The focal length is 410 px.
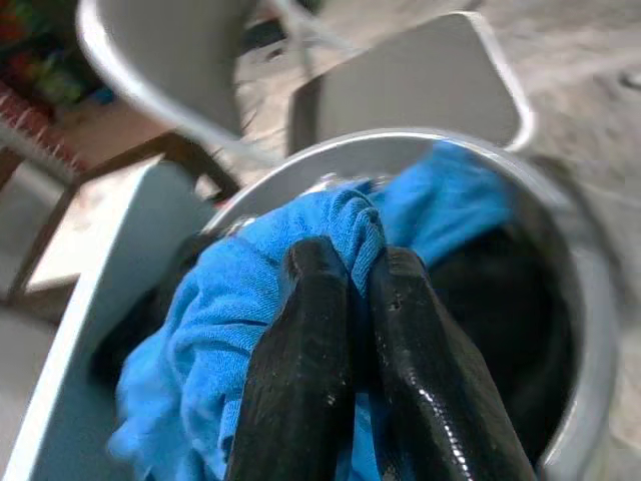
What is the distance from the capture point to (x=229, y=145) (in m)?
0.481

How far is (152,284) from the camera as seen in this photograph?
0.392m

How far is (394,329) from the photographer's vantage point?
0.214ft

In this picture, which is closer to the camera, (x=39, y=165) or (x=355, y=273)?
(x=355, y=273)

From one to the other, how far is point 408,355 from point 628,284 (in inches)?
38.04

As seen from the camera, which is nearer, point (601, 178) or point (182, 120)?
point (182, 120)

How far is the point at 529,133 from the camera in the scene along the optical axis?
1.820 feet

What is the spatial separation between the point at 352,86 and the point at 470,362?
819 mm

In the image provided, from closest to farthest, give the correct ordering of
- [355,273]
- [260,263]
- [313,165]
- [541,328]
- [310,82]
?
[355,273]
[260,263]
[541,328]
[313,165]
[310,82]

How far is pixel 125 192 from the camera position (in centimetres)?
41.5

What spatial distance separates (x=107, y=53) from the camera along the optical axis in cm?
45.2

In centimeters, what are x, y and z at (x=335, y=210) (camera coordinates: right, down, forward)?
(0.3, -0.7, 10.6)

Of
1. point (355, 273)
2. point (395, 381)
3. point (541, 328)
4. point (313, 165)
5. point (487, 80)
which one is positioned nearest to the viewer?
point (395, 381)

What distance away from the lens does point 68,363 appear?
0.991 feet

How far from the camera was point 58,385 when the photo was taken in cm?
29.2

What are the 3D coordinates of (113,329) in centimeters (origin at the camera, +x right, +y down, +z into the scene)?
(-18.0, 7.9, 34.2)

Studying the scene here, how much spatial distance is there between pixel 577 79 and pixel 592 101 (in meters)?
0.101

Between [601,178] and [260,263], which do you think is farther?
[601,178]

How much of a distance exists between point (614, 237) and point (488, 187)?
0.794m

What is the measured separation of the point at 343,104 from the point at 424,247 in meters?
0.613

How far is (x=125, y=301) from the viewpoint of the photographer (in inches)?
14.27

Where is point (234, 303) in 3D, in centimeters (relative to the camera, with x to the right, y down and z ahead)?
(-2.6, 2.0, 11.9)

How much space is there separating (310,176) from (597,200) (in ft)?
2.633
